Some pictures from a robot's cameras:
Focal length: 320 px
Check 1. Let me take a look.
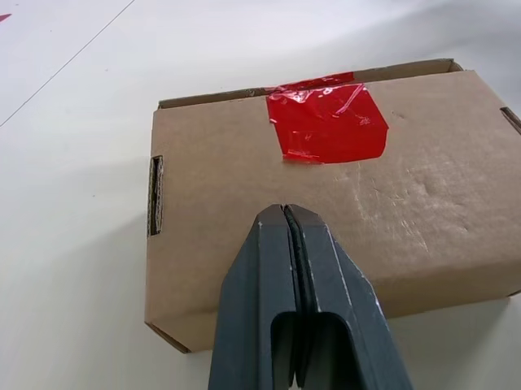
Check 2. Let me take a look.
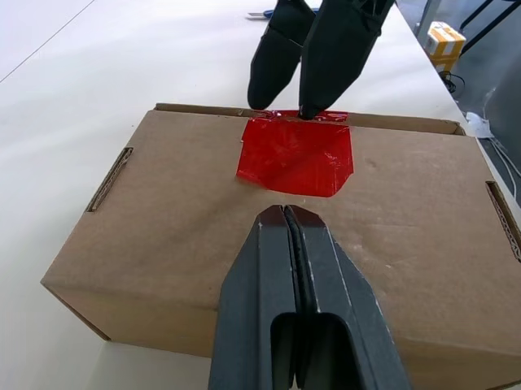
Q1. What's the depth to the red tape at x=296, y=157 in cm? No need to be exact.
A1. About 13 cm.

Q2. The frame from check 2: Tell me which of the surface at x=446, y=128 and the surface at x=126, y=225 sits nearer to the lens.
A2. The surface at x=126, y=225.

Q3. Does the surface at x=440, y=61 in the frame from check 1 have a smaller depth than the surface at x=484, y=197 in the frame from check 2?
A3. No.

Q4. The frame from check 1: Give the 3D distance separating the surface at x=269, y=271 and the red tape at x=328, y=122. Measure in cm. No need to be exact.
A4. About 8 cm.

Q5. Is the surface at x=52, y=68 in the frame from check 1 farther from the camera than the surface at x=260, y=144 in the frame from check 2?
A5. Yes.

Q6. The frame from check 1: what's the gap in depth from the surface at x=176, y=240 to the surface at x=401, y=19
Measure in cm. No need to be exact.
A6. About 17 cm.

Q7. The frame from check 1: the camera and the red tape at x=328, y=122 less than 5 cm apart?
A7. No.

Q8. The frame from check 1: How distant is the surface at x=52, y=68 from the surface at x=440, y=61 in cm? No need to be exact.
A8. About 29 cm.

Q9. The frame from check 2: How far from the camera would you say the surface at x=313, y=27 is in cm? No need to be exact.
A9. About 12 cm.

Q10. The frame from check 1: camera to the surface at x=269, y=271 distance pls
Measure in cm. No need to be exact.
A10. About 6 cm.

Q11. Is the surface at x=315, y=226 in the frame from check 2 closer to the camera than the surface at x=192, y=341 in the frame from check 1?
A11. Yes.

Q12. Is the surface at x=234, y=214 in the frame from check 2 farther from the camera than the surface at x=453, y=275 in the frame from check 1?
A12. Yes.

